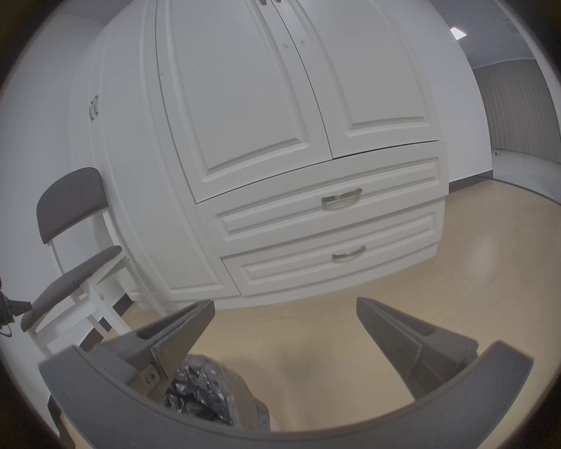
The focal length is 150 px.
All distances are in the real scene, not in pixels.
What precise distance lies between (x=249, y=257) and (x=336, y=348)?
0.369m

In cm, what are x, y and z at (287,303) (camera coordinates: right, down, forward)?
(2.6, 30.0, 54.8)

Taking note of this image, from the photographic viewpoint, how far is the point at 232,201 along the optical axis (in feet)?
1.317

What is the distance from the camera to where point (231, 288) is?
531mm

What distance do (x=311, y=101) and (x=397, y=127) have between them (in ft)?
0.811

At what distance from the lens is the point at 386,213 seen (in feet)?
1.269

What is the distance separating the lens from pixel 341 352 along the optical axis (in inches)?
12.54

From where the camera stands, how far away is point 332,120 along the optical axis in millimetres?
328

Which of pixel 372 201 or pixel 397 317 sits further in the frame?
pixel 372 201

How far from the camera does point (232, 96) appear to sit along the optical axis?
1.031 feet

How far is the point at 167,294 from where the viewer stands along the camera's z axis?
0.582 m

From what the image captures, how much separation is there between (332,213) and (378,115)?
0.298 m

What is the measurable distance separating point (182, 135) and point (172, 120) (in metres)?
0.064

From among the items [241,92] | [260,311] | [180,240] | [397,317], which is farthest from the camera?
[260,311]

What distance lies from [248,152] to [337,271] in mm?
448

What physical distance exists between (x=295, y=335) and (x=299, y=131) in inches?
22.68

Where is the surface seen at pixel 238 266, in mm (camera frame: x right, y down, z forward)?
(-138, 139, 491)

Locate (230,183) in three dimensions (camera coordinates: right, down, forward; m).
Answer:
(-0.135, -0.110, 0.395)

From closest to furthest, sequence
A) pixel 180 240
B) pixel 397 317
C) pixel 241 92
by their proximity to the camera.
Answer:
pixel 397 317
pixel 241 92
pixel 180 240

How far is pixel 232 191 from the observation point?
39.2cm

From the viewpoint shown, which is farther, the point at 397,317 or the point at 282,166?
the point at 282,166

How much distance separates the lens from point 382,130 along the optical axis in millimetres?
324

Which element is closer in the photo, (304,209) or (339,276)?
(304,209)
